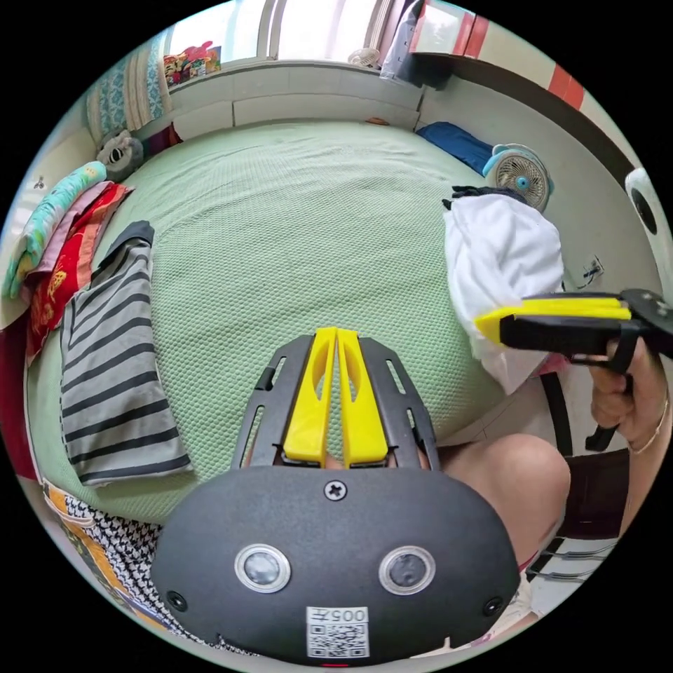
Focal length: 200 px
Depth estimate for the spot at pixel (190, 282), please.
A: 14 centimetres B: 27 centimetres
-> B
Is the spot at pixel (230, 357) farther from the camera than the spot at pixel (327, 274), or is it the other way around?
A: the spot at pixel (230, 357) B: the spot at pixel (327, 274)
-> B
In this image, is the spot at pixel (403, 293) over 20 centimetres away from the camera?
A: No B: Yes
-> B
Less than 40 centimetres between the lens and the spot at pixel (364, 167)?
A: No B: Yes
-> A
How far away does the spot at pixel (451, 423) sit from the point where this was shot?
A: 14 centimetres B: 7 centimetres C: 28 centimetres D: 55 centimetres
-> C
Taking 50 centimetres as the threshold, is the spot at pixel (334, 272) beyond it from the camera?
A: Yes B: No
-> B
